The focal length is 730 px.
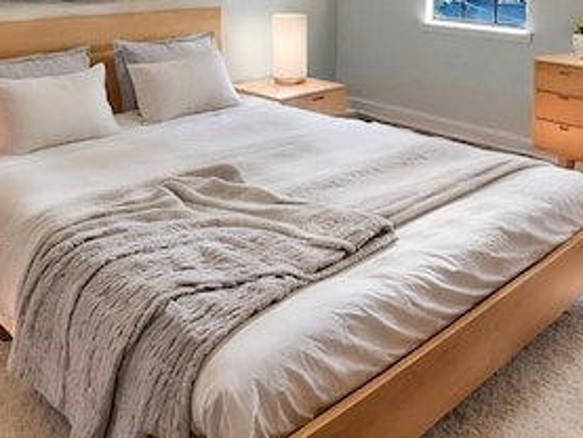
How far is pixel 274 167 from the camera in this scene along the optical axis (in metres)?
3.30

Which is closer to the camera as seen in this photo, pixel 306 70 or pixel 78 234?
pixel 78 234

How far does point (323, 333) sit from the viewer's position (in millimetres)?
2016

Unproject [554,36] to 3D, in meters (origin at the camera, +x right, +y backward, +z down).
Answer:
(1.83, -5.14, -1.29)

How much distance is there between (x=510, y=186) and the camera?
3107 mm

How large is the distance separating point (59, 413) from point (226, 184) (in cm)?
103

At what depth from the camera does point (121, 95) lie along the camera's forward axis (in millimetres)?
4348

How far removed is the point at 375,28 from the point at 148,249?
4288mm

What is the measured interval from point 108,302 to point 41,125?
1635 millimetres

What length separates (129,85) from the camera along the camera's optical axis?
430 centimetres

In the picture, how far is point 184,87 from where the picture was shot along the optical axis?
4191mm

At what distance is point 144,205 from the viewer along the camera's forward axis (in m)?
2.68

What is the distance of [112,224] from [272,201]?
0.62 metres

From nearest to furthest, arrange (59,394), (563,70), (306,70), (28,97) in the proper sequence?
1. (59,394)
2. (28,97)
3. (563,70)
4. (306,70)

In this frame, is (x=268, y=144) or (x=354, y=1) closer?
(x=268, y=144)

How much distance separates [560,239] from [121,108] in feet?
8.61

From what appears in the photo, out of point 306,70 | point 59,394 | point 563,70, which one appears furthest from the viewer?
point 306,70

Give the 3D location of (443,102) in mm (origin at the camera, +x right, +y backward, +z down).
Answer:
(1206, -5893, -955)

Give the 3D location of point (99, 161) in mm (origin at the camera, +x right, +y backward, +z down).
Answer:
(-887, -3286, -271)

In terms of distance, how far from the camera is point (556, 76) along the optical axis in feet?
15.3

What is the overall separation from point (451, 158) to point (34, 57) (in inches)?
88.9

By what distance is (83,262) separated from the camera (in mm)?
2313

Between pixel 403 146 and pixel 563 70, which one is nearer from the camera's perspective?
pixel 403 146
